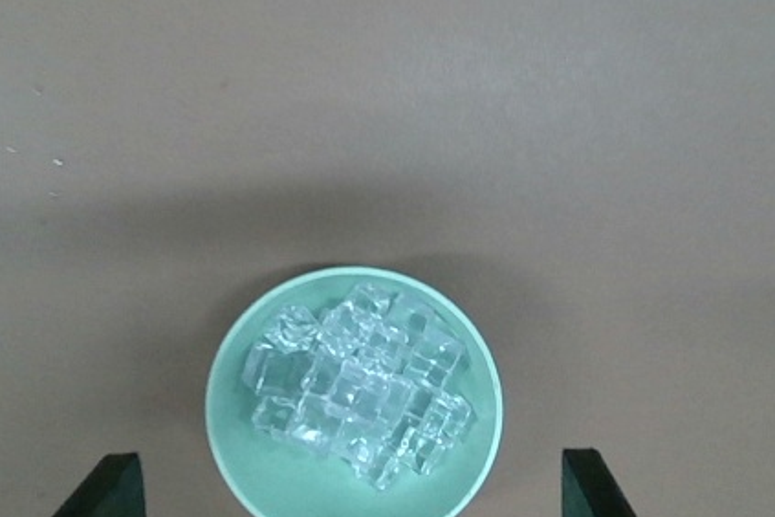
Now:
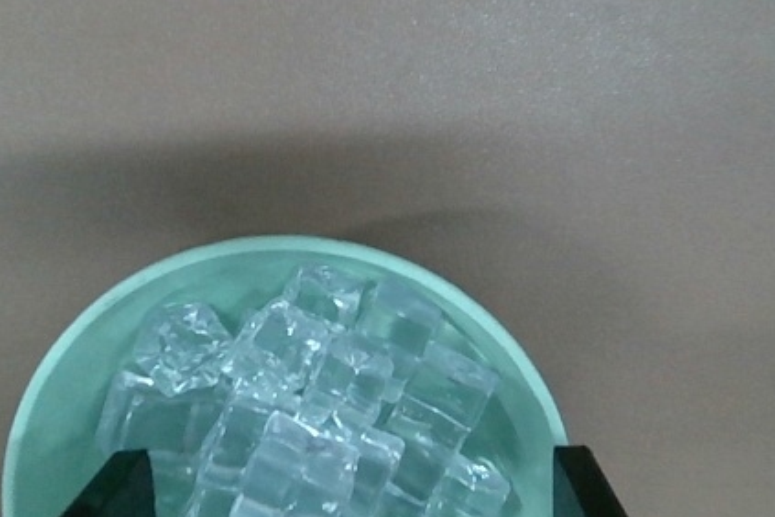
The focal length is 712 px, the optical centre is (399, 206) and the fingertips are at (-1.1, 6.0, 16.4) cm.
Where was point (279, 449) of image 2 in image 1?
[346, 381]
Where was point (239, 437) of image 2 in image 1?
[323, 375]
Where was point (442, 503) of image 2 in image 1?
[433, 417]
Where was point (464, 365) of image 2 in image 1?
[446, 339]
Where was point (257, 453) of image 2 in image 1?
[337, 378]
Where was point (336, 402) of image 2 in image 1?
[377, 355]
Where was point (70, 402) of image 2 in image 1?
[233, 356]
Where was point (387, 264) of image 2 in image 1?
[405, 281]
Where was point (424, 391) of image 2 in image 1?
[424, 352]
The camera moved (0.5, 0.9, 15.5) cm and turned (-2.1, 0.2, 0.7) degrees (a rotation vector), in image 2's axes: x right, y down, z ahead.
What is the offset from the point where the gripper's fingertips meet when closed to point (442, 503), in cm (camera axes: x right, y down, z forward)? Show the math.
Match in image 1: (433, 417)
Lens distortion: small
With the camera's turn undone = (433, 417) rotated by (2.1, -0.2, -0.7) degrees = (433, 388)
Parallax in y = 388 - 503 = -115 px
Pixels from centre = 388 - 206 = 182 px
Depth = (focal length * move down - pixels from centre * move ahead) / parallax = (712 * 0.9 - 182 * 15.5) / (-115) = (640.8 - 2821) / (-115) = -2180.2 / (-115) = 19.0 cm
Right of the camera = (x - centre x) * depth / focal length = (442 - 399) * 19.0 / 712 = 1.1 cm
Down from the camera = (y - centre y) * depth / focal length = (503 - 206) * 19.0 / 712 = 7.9 cm
From the fingertips = (right, down, depth) - fingertips = (1.1, 7.9, 19.0) - (-1.1, 6.0, 16.4) = (2.2, 1.9, 2.6) cm
If I closed now, would that point be between the fingertips? no
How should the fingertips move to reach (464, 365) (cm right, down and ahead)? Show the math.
Match in image 1: (446, 339)
Lens distortion: small
With the camera's turn undone = (446, 339) rotated by (2.1, -0.2, -0.7) degrees = (445, 312)
Parallax in y = 312 - 365 = -53 px
Pixels from centre = 312 - 206 = 106 px
Depth = (focal length * move down - pixels from centre * move ahead) / parallax = (712 * 0.9 - 106 * 15.5) / (-53) = (640.8 - 1643) / (-53) = -1002.2 / (-53) = 18.9 cm
Right of the camera = (x - centre x) * depth / focal length = (464 - 399) * 18.9 / 712 = 1.7 cm
Down from the camera = (y - centre y) * depth / focal length = (365 - 206) * 18.9 / 712 = 4.2 cm
From the fingertips = (right, down, depth) - fingertips = (1.7, 4.2, 18.9) - (-1.1, 6.0, 16.4) = (2.8, -1.8, 2.5) cm
If I closed now, would that point be between the fingertips? no
